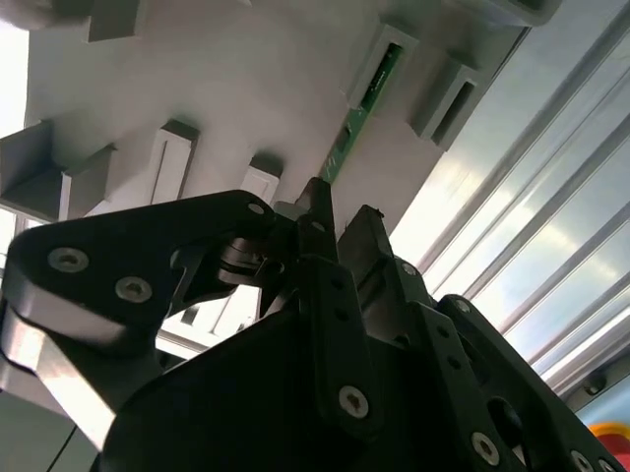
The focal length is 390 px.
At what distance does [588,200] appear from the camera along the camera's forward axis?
218 mm

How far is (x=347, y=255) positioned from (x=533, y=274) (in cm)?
16.0

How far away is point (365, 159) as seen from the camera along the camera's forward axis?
205mm

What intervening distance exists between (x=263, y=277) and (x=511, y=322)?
22.0 cm

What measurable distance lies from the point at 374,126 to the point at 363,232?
73 mm

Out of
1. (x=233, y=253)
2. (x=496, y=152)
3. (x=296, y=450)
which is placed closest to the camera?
(x=296, y=450)

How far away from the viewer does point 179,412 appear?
59mm

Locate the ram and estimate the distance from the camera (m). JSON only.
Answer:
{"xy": [356, 117], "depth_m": 0.182}

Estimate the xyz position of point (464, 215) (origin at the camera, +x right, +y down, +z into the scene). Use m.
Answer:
(0.088, -0.010, 0.227)

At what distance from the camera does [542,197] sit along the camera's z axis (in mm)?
219

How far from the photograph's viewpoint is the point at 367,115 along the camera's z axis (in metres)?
0.17

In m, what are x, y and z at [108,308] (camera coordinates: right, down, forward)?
(-0.035, 0.013, 0.066)

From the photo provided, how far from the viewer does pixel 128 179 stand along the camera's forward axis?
21.7 centimetres

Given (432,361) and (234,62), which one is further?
(234,62)

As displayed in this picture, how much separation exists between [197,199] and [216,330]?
20.1cm

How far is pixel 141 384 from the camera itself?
67mm

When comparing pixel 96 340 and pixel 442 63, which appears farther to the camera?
pixel 442 63

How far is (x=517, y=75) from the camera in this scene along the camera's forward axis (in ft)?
0.61
